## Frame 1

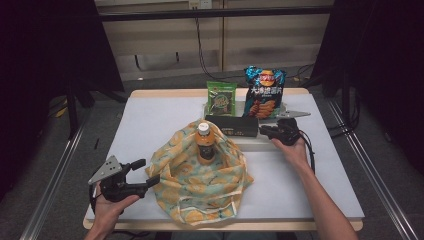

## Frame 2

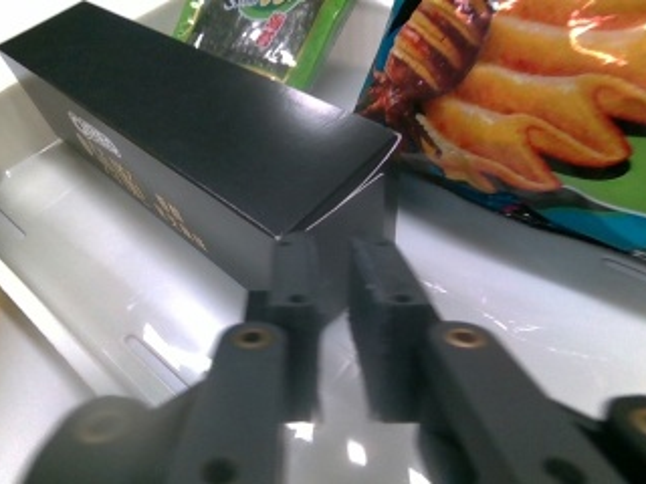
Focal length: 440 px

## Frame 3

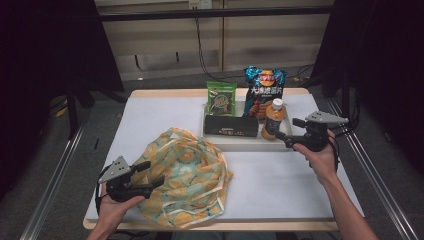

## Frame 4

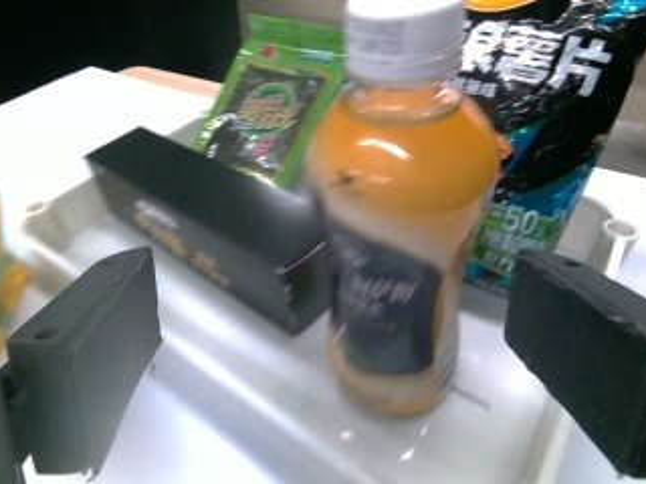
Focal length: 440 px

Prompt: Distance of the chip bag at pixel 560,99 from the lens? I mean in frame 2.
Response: Somewhere near 120 mm.

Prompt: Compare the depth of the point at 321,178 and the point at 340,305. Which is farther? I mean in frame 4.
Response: The point at 340,305, it's more distant.

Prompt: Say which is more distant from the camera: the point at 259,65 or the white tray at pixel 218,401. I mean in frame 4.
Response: The point at 259,65 is farther.

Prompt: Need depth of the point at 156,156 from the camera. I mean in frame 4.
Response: Roughly 281 mm from the viewpoint.

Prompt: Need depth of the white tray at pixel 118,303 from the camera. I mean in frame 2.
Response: About 160 mm.

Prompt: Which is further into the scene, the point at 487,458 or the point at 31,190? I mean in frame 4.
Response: Looks like the point at 31,190.

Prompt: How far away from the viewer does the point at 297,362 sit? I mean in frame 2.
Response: Maybe 71 mm.

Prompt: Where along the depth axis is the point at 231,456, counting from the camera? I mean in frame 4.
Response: Maybe 192 mm.

